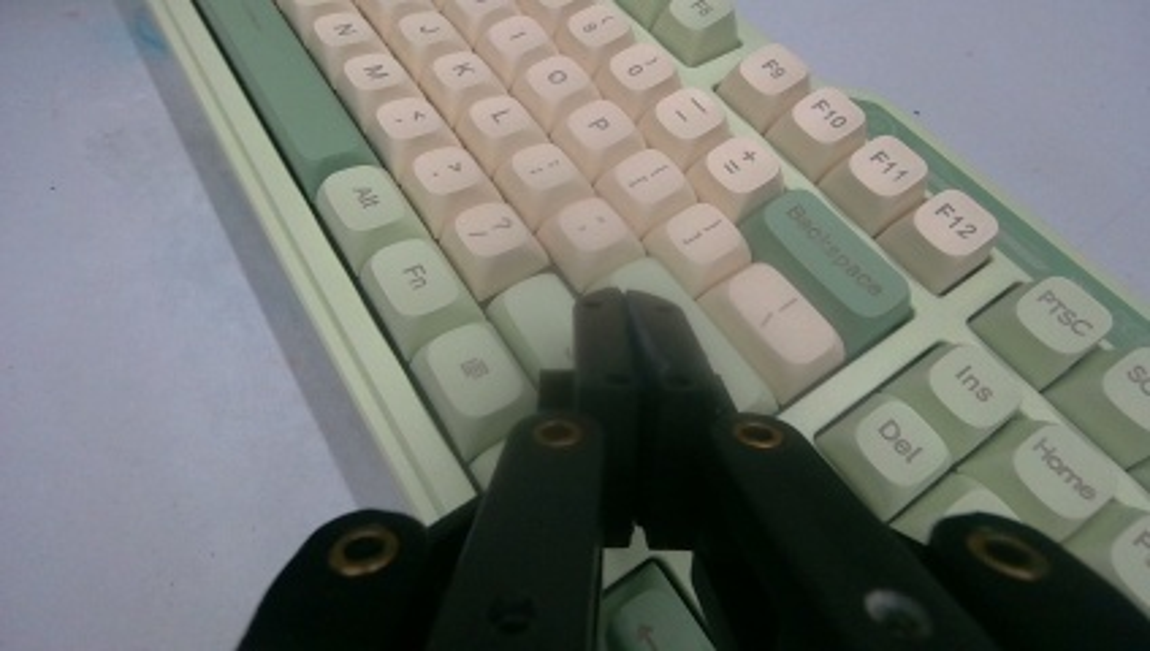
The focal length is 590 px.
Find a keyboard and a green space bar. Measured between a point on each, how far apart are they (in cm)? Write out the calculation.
Keyboard: pixel (505, 155), depth ≈ 13.5 cm
Green space bar: pixel (321, 142), depth ≈ 13.1 cm
Gap across the image ≈ 4.1 cm
Depth gap = 13.5 − 13.1 = 0.4 cm
Straight-line distance = √(gap across the image² + depth gap²) = √(4.1² + 0.4²) = 4.1 cm
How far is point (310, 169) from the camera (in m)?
0.129
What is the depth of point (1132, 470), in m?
0.110
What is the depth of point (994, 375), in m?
0.109
